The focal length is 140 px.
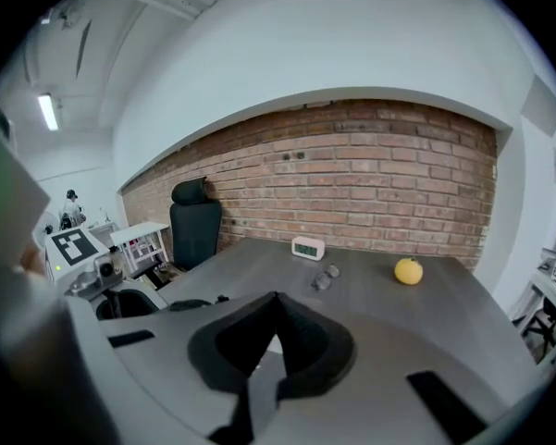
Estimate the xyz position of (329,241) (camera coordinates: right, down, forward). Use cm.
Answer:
(25.9, 9.7, 66.8)

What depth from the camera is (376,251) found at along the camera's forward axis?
22.58 inches

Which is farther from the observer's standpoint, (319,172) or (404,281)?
(319,172)

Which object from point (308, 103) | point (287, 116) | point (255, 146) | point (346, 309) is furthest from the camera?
point (255, 146)

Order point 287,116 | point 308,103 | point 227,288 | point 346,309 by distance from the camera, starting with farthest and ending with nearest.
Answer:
1. point 287,116
2. point 308,103
3. point 227,288
4. point 346,309

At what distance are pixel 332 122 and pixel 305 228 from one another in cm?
51.9

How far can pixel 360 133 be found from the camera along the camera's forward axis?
0.478 meters

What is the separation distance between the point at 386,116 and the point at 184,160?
1.329 m

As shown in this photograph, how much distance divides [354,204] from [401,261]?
11.85 inches

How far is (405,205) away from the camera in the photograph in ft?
1.562

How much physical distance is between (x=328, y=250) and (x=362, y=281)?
241mm

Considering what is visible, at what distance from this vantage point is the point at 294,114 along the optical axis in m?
0.561

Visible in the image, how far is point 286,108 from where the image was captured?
22.00 inches

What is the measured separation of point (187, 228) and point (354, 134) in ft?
3.667

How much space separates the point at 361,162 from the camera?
1.684ft

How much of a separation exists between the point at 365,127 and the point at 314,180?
13.06 inches

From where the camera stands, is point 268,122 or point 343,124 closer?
point 343,124

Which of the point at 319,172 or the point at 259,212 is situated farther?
the point at 259,212

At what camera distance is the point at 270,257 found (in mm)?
612

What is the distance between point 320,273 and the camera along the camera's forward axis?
0.481 meters

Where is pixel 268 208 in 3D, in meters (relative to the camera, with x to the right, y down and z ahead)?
(-0.051, -0.076, 0.760)

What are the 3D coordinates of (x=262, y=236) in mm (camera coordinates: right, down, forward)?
(-95, 83, 829)

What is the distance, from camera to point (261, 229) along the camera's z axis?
2.691 feet
